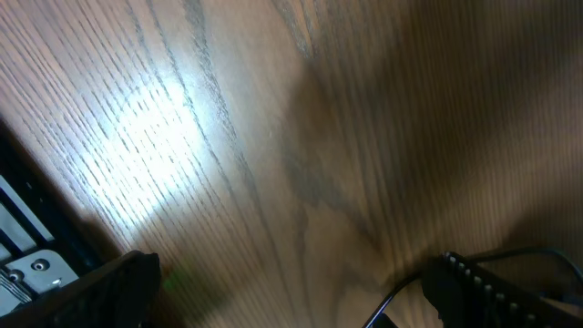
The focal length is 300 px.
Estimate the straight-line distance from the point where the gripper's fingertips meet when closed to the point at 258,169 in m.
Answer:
0.123

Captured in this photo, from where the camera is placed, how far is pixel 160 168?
0.207 meters

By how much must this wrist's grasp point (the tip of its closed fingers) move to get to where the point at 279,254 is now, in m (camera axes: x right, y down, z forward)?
(-0.011, 0.039, 0.142)

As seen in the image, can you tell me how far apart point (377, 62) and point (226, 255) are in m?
0.181

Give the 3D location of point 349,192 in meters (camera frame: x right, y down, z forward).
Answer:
(0.042, 0.021, 0.222)

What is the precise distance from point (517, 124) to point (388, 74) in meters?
0.106

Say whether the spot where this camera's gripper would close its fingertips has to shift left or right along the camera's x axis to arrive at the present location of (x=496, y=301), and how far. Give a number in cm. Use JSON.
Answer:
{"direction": "right", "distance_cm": 4.6}

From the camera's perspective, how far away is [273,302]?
0.254 metres

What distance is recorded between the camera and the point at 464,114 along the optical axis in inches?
8.15

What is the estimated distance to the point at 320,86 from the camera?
195 mm

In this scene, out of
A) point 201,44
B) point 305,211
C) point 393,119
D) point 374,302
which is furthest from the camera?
point 374,302

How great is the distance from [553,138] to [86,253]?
356 mm

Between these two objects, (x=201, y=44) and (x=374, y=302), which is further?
(x=374, y=302)

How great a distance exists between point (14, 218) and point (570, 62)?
38.5cm

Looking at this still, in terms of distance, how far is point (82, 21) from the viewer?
0.174 meters

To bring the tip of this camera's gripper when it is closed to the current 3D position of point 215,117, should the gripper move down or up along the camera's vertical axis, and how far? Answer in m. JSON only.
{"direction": "up", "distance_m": 0.065}

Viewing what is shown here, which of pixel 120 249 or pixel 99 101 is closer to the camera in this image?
pixel 99 101

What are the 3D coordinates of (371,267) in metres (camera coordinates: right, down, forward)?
(0.065, 0.086, 0.247)

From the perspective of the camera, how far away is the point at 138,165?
0.206 metres

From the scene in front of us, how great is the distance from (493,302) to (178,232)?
209mm

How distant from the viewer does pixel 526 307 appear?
0.060m

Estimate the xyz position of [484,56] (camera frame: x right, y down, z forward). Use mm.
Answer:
(127, -72, 194)

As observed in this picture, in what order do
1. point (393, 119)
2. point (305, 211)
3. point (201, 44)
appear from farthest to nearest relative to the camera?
point (305, 211), point (393, 119), point (201, 44)

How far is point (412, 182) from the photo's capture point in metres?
0.223

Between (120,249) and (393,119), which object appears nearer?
(393,119)

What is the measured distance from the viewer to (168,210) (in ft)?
0.718

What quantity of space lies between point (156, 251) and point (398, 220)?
192 mm
